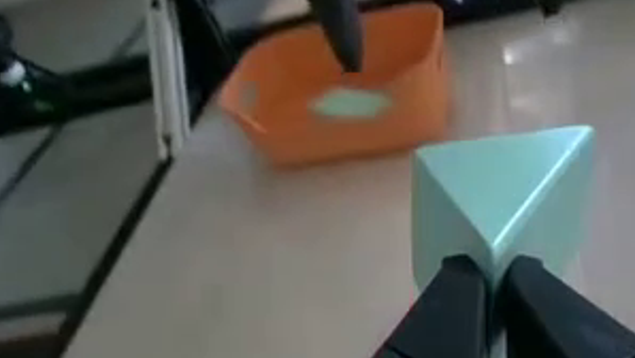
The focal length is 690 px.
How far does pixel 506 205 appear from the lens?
0.363 ft

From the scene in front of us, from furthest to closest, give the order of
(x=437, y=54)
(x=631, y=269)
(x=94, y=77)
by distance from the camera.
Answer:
(x=94, y=77) → (x=437, y=54) → (x=631, y=269)

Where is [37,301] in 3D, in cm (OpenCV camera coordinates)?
(-75.3, 33.7, 205.0)

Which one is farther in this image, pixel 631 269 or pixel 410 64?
pixel 410 64

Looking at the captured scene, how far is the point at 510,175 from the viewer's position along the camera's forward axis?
11.9cm

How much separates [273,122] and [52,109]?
1.027 ft

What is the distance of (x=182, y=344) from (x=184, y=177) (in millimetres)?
175

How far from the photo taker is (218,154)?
560 mm

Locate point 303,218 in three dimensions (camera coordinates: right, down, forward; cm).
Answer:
(-0.7, 2.5, 45.2)

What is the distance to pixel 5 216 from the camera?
253.4cm

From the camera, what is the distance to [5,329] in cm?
200.1

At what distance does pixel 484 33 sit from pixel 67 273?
70.45 inches

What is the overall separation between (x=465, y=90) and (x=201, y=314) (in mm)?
238

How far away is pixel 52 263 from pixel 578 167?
7.244ft

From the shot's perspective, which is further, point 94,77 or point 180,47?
point 94,77

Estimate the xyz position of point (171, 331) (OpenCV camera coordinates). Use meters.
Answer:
(-0.081, 0.088, 0.418)

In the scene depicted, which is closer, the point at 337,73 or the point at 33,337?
the point at 337,73

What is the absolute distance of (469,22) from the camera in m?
0.57

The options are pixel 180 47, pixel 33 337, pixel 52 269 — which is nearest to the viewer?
pixel 180 47

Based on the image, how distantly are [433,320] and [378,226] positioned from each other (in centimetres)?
33.5

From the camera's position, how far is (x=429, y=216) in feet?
0.41

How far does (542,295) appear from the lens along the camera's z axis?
8.7cm

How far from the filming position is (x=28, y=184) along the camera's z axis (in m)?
2.68
